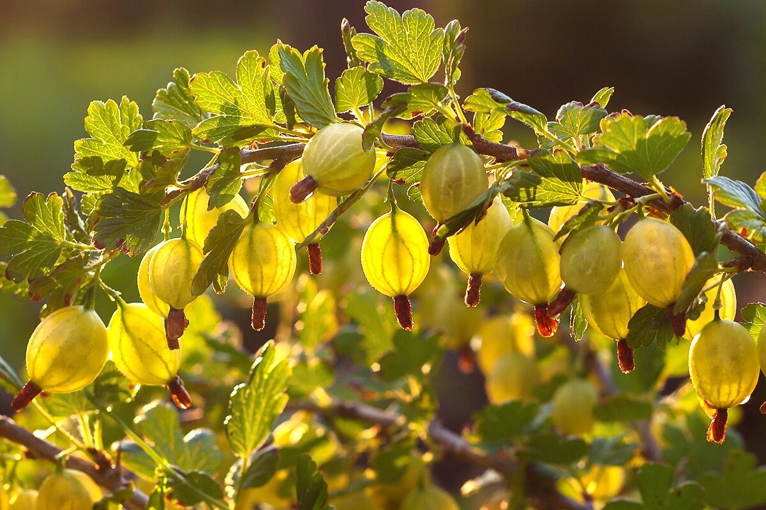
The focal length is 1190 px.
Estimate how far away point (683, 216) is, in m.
0.26
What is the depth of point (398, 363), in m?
0.43
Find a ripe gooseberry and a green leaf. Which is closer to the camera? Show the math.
Ripe gooseberry: at (395, 259), depth ~ 28.5 cm
Green leaf: at (257, 402), depth ~ 34.3 cm
Compare the depths: 28.5 < 34.3
Closer: ripe gooseberry
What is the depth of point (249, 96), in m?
0.28
